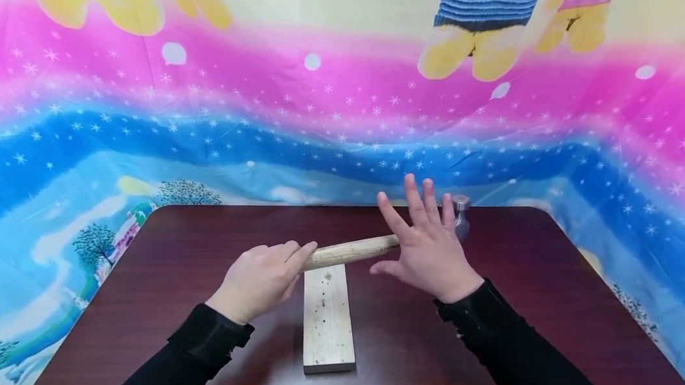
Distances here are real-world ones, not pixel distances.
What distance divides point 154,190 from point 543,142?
884mm

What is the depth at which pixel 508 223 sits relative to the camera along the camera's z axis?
859 mm

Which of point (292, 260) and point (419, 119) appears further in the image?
point (419, 119)

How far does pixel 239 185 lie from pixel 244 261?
1.237 ft

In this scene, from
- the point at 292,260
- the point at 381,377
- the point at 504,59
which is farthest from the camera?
the point at 504,59

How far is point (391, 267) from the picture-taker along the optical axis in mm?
426

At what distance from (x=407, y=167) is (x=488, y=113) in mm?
196

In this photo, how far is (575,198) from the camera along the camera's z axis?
0.717m

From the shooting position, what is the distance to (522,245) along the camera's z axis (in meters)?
0.759

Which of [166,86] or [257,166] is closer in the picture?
[166,86]

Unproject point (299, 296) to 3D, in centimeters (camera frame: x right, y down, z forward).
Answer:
(-7.8, 21.0, 55.2)

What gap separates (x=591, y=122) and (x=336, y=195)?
580 millimetres

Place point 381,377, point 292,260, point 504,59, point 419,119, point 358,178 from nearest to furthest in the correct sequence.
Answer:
point 292,260 < point 381,377 < point 504,59 < point 419,119 < point 358,178

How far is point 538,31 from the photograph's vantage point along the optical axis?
495 millimetres

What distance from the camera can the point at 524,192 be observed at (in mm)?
782

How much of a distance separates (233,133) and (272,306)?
0.431 meters

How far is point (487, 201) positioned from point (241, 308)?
0.683 meters

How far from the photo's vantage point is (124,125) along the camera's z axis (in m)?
0.609

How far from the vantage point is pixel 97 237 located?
63.2cm

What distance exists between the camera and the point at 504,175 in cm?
71.2

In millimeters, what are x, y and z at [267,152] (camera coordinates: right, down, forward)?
(-167, -98, 682)

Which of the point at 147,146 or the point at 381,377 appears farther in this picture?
the point at 147,146

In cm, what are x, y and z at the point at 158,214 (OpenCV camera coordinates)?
(-45.1, 6.0, 74.7)
